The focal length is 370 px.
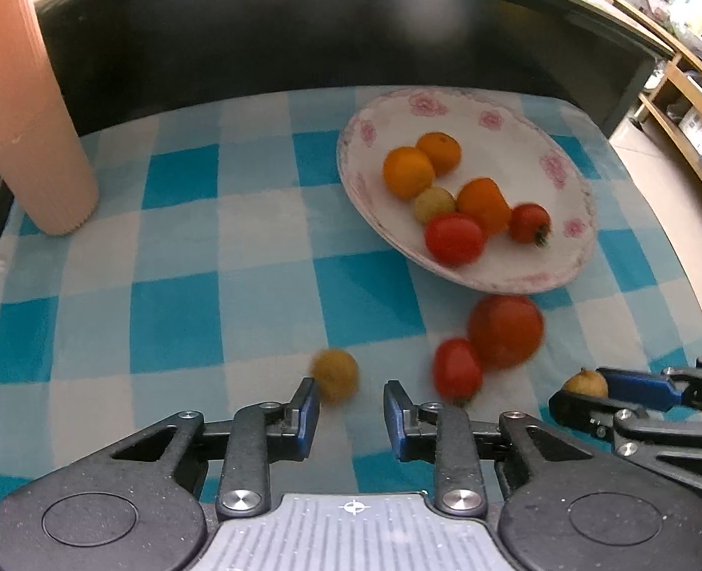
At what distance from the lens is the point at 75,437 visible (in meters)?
0.151

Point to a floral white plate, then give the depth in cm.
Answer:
[504, 130], 27.0 cm

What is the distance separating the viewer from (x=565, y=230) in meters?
0.231

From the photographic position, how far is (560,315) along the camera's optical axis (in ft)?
0.724

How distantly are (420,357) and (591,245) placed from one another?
0.135 m

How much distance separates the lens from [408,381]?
0.631ft

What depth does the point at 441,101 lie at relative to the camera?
270 millimetres

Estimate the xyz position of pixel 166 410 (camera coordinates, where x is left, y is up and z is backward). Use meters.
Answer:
(0.096, -0.064, -0.168)

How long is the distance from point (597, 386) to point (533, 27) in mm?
301

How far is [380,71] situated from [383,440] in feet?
0.933

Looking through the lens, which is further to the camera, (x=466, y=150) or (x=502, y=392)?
(x=466, y=150)

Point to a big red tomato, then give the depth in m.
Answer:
(504,332), 0.177 m

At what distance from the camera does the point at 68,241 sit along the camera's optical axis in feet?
0.675

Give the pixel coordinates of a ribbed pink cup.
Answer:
(20, 109)

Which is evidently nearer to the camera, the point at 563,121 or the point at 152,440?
the point at 152,440

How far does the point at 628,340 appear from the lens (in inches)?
8.48

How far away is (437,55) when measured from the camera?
0.275 m

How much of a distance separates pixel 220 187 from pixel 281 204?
1.86 inches

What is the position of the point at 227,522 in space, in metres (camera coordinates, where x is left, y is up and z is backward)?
(0.022, -0.041, -0.053)

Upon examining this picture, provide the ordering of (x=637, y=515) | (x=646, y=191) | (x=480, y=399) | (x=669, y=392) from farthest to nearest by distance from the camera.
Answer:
(x=646, y=191)
(x=480, y=399)
(x=669, y=392)
(x=637, y=515)
